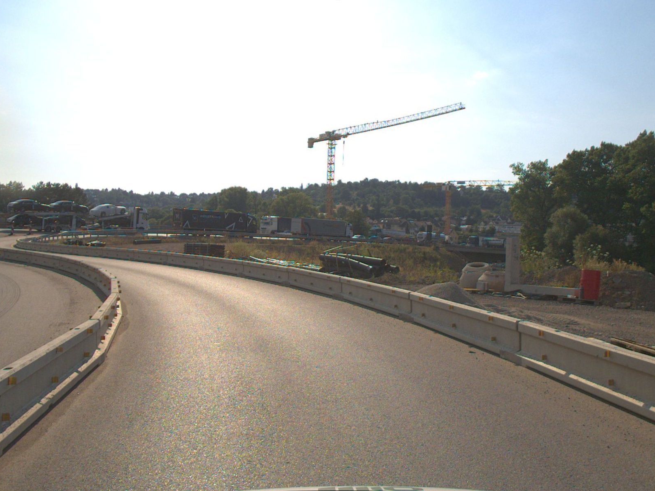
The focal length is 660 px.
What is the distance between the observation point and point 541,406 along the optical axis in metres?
6.13

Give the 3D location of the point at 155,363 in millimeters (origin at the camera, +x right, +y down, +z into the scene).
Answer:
(-2162, 1414, 8342)

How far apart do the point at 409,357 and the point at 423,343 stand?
1.23 m

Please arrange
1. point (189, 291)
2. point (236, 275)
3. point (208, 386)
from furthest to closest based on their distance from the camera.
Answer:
point (236, 275), point (189, 291), point (208, 386)

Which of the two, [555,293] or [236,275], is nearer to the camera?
[555,293]

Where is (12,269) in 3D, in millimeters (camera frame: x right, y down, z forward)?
(-12940, 954, 27324)

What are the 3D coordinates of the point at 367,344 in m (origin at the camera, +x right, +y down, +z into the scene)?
(0.57, 1.37, 9.58)

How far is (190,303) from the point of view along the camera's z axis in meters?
15.3

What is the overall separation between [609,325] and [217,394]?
9.79m

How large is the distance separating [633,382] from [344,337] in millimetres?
4918

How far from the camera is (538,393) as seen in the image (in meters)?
6.69

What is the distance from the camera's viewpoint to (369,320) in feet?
39.9

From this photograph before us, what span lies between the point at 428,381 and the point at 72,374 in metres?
3.75

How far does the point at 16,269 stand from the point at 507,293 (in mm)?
19520

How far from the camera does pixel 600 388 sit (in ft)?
21.2

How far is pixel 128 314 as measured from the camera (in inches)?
525

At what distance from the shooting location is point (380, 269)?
32.4m

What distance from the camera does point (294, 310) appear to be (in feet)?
45.0

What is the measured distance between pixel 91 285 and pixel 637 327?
50.9 feet

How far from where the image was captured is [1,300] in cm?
1636

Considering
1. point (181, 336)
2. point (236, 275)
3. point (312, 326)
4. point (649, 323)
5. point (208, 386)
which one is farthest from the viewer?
point (236, 275)

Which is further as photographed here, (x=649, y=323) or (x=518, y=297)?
(x=518, y=297)

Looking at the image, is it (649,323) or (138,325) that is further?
(649,323)
